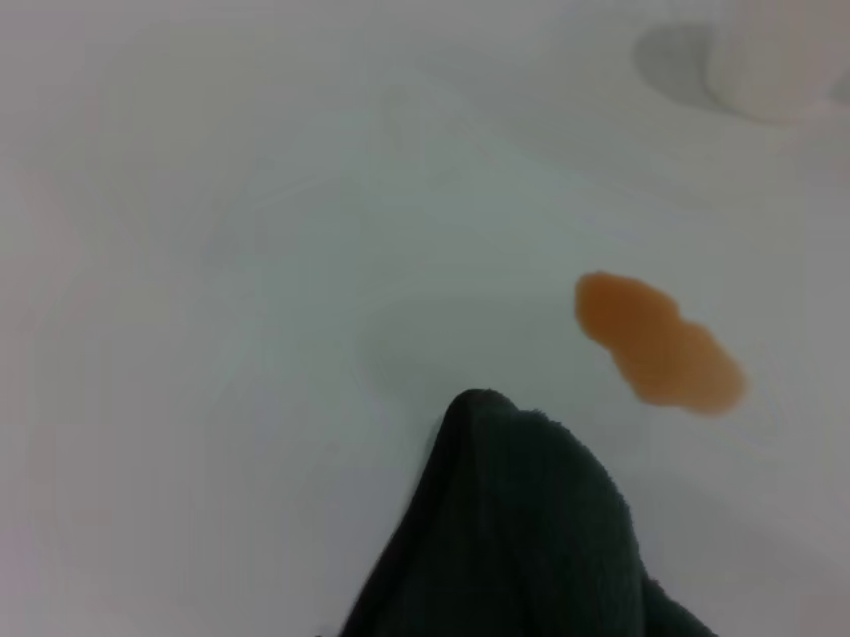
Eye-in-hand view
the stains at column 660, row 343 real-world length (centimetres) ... 6.4
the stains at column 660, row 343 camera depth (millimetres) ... 268
